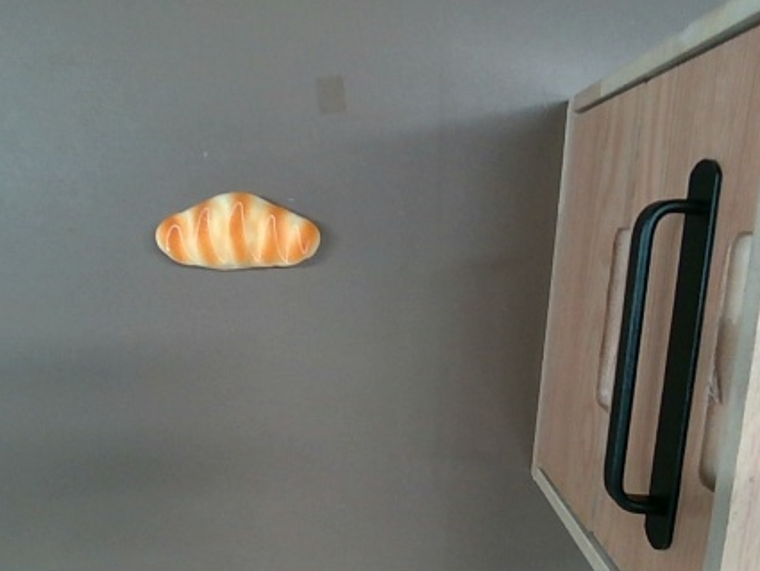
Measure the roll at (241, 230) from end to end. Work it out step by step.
True span ≈ 13.8 cm
Opposite edges: (156, 230), (320, 230)
Span in pixels = 320 - 156 = 164 px
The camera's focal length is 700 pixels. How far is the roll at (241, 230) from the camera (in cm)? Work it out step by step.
Distance = focal length × true span / span in pixels = 700 × 13.8 / 164 = 58.9 cm
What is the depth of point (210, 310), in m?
0.619
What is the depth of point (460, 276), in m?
0.614
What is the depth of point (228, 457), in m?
0.642
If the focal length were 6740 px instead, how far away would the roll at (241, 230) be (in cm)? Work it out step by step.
Distance = focal length × true span / span in pixels = 6740 × 13.8 / 164 = 567.1 cm
